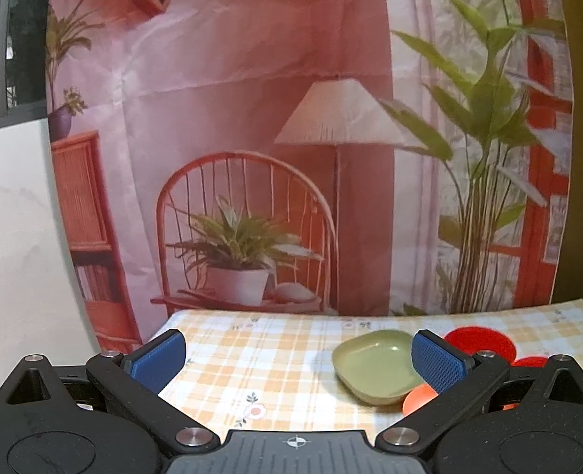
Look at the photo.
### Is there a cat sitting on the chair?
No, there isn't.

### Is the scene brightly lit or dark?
Brightly lit

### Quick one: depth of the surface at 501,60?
51.6 cm

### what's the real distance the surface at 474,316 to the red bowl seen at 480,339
14.5 cm

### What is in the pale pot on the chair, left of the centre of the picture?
It is a leafy green plant.

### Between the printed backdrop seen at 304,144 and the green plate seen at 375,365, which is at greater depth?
The printed backdrop

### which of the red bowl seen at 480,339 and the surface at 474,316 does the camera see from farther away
The surface at 474,316

